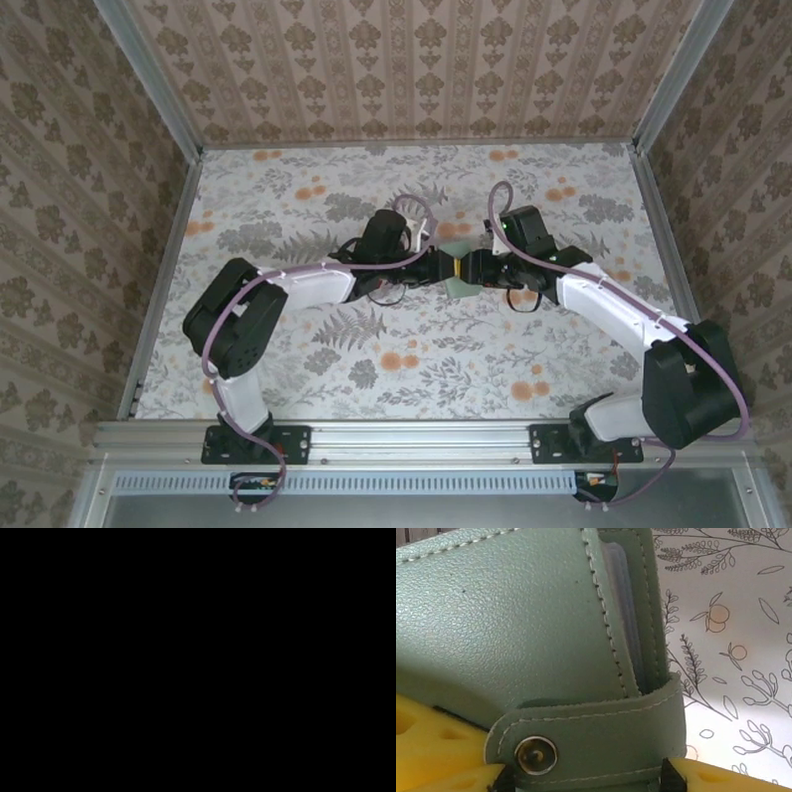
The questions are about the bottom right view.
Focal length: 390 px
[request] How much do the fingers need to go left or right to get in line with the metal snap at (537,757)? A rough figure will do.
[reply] left by 0.01 meters
